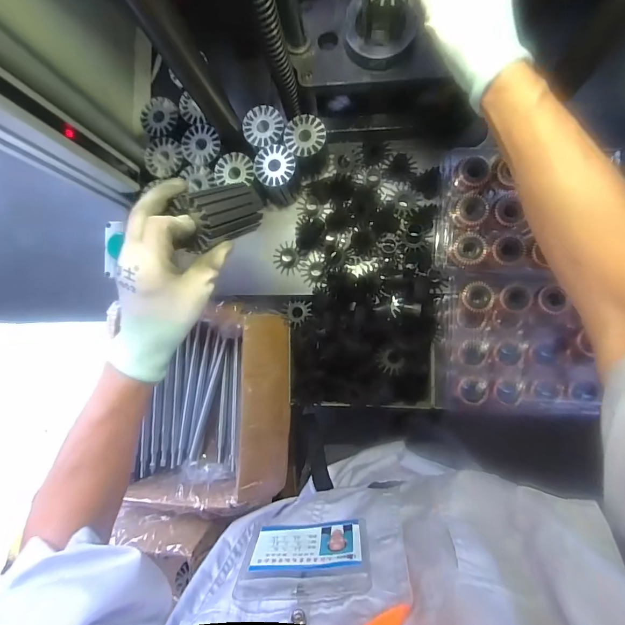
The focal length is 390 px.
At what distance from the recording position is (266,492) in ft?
1.92

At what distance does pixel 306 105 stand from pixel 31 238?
184.7cm

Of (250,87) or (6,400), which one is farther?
(6,400)

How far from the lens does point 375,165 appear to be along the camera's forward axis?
558mm

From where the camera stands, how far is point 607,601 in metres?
0.20

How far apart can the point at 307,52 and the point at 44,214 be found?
6.033 ft

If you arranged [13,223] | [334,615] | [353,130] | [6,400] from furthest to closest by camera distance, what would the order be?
[13,223] > [6,400] > [353,130] > [334,615]

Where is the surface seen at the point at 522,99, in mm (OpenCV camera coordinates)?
(155, -157, 290)

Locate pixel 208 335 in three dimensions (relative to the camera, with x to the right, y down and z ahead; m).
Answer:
(-0.180, 0.040, 0.681)

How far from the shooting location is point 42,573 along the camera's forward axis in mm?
309

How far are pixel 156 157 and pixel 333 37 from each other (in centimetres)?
26.9

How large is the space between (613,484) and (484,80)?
0.30 meters

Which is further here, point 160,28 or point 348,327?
point 348,327

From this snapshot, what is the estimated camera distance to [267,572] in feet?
1.00

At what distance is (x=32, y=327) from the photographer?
2.792 feet

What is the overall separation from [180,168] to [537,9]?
0.49 m

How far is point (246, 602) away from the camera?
0.29m

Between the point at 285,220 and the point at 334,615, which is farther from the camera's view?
the point at 285,220

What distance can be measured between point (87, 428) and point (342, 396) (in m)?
0.34

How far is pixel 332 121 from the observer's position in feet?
1.79

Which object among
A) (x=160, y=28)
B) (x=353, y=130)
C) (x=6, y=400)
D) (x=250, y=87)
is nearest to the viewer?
(x=160, y=28)

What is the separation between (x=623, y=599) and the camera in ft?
0.64

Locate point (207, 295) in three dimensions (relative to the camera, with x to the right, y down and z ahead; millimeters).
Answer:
(-96, -16, 357)
